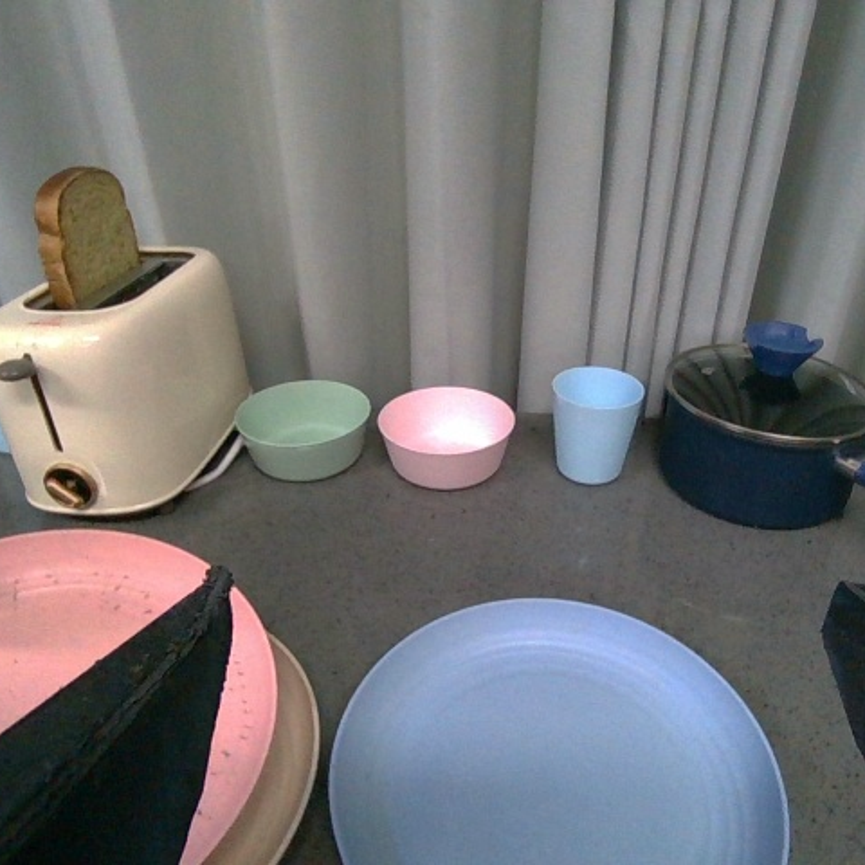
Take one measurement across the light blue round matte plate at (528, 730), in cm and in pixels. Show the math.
Physical span: about 22.2 cm
Edge pixels: (337, 731), (761, 731)
Span in pixels = 761 - 337 = 424 px
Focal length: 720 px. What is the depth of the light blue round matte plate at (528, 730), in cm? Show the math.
Depth = focal length * physical span / span in pixels = 720 * 22.2 / 424 = 37.7 cm
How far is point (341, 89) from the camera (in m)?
0.587
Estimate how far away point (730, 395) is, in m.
0.573
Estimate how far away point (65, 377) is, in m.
0.486
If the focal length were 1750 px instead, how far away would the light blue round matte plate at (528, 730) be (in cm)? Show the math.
Depth = focal length * physical span / span in pixels = 1750 * 22.2 / 424 = 91.6 cm
